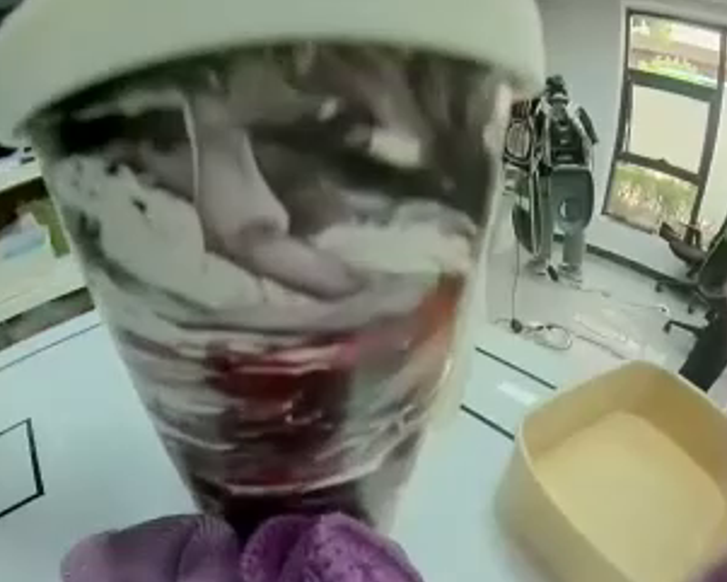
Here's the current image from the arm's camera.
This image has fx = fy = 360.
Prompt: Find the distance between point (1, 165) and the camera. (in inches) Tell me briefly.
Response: Looking through the camera, point (1, 165) is about 40.3 inches away.

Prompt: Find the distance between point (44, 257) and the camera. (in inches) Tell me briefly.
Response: Looking through the camera, point (44, 257) is about 43.8 inches away.

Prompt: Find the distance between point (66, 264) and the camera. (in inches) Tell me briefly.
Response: Looking through the camera, point (66, 264) is about 49.8 inches away.

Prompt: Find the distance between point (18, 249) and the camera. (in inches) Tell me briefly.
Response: Looking through the camera, point (18, 249) is about 40.4 inches away.

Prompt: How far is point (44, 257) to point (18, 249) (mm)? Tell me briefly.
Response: The distance of point (44, 257) from point (18, 249) is about 106 millimetres.

